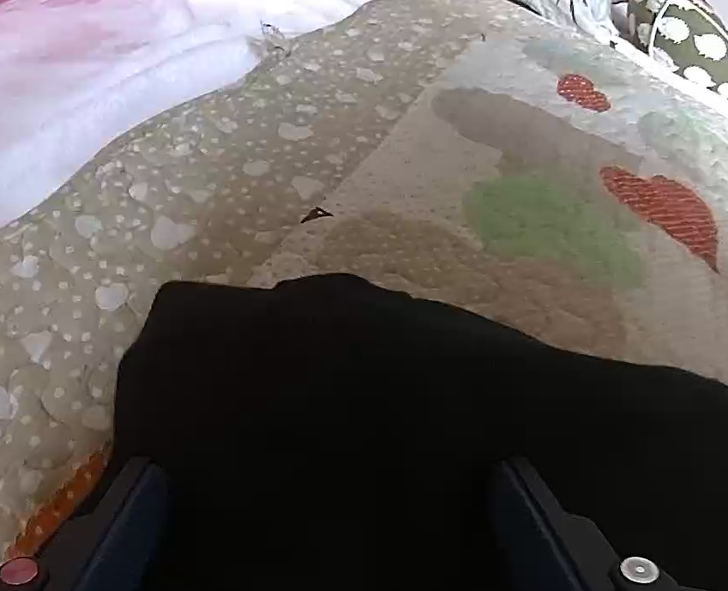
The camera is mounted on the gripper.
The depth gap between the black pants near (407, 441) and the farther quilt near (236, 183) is 10.3 centimeters.
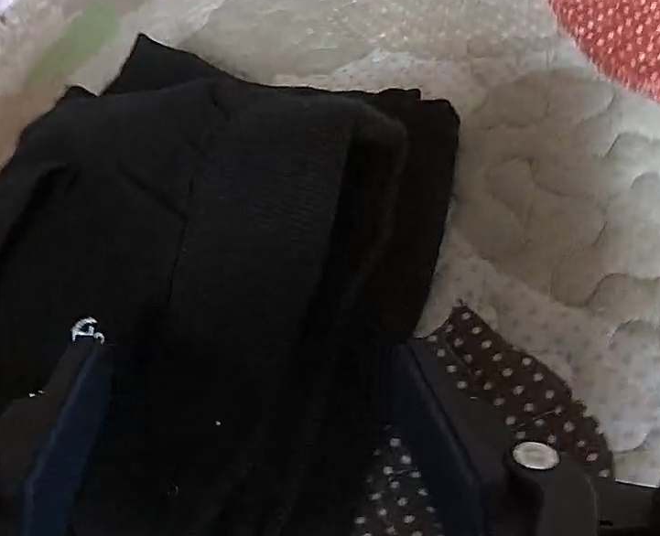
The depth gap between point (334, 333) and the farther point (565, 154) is 2.3 centimeters.
